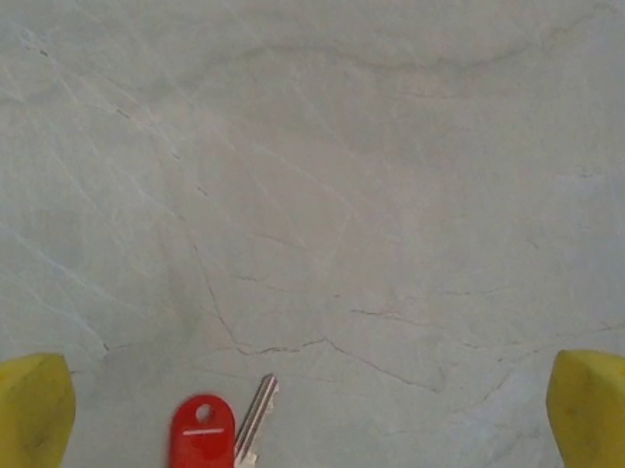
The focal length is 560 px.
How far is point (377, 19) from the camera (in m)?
0.249
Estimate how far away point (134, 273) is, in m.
0.192
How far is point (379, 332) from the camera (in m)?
0.231
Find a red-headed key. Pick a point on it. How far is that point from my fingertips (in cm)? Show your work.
Where the fingertips would meet: pixel (309, 381), depth ≈ 9.3 cm
Red-headed key: pixel (201, 458), depth ≈ 18.8 cm
Ahead = object depth - fingertip depth = 18.8 - 9.3 = 9.5 cm
Right of the fingertips ≈ -3.6 cm
Down from the fingertips ≈ 6.3 cm
Total distance = √(ahead² + right² + down²) = √(9.5² + (-3.6)² + 6.3²) = 12.0 cm
